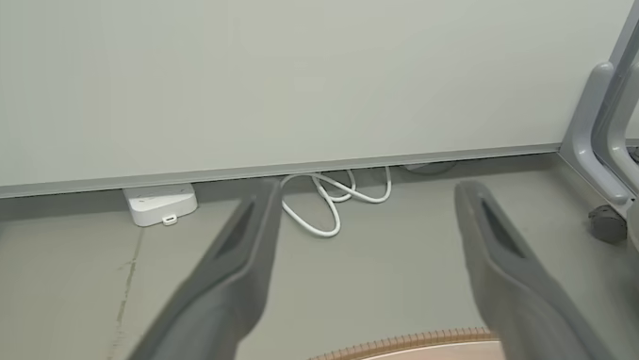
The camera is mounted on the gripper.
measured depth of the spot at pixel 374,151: 74 centimeters
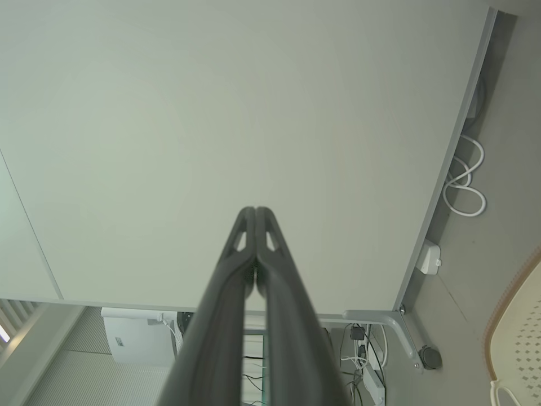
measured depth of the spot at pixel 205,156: 68 centimeters
